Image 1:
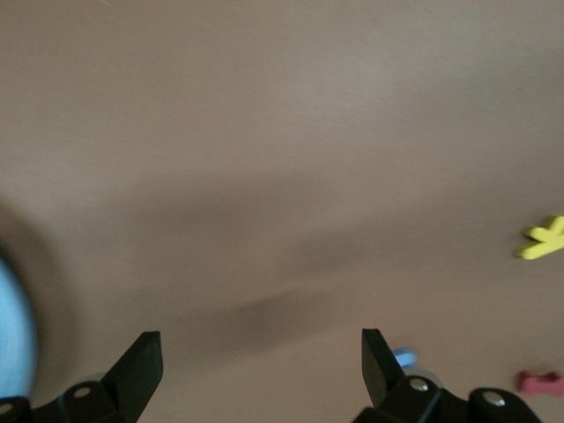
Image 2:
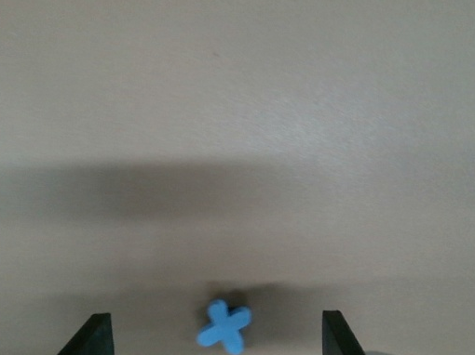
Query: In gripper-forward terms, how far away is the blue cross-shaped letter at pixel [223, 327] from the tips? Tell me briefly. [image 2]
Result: Approximately 2.1 centimeters.
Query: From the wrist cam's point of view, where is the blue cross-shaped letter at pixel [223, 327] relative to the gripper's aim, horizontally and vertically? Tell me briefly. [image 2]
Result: Jog 0.2 centimeters to the right and 1.2 centimeters down.
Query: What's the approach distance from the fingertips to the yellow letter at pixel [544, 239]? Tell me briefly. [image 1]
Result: Roughly 7.2 centimeters.
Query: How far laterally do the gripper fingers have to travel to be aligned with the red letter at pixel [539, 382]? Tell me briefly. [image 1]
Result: 20.5 centimeters to the right or so.
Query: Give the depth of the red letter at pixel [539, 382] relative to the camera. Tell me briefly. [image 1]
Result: Around 25.5 centimeters.
